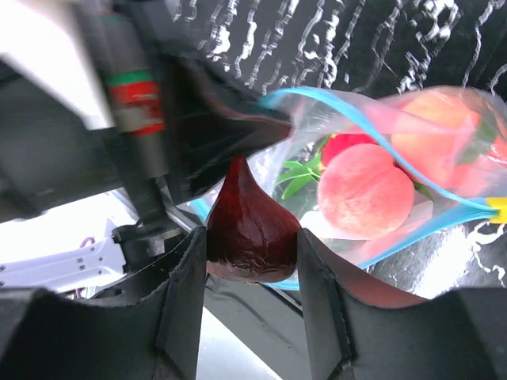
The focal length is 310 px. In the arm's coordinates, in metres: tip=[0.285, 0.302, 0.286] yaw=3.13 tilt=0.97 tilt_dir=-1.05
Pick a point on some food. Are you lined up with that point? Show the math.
Food: pixel (252, 233)
Going straight down, the gripper lands at: (252, 233)
Gap right in the picture ≈ 0.007 m
Gap up in the picture ≈ 0.003 m
Picture right, in the arm's axes = (cos(yaw), sin(yaw)) = (cos(3.13), sin(3.13)) = (-1.000, 0.012)
Picture up, in the arm's axes = (-sin(yaw), cos(yaw)) = (-0.012, -1.000)
Move = gap right × picture right + gap up × picture up = 0.007 × (-1.000, 0.012) + 0.003 × (-0.012, -1.000) = (-0.007, -0.003) m
New position = tip + move = (0.285, 0.302) + (-0.007, -0.003) = (0.278, 0.299) m
Distance to move = √((-0.007)² + (-0.003)²) = 0.008 m
Lined up (within 0.02 m)? 0.008 < 0.02, so yes
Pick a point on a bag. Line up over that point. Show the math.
Bag: pixel (383, 173)
Going straight down, the gripper lands at: (252, 233)
Gap right in the picture ≈ 0.028 m
Gap up in the picture ≈ 0.027 m
Picture right, in the arm's axes = (cos(yaw), sin(yaw)) = (cos(3.13), sin(3.13)) = (-1.000, 0.012)
Picture up, in the arm's axes = (-sin(yaw), cos(yaw)) = (-0.012, -1.000)
Move = gap right × picture right + gap up × picture up = 0.028 × (-1.000, 0.012) + 0.027 × (-0.012, -1.000) = (-0.028, -0.027) m
New position = tip + move = (0.285, 0.302) + (-0.028, -0.027) = (0.257, 0.275) m
Distance to move = √((-0.028)² + (-0.027)²) = 0.039 m
Lined up before moving (within 0.02 m)? 0.039 ≥ 0.02, so no
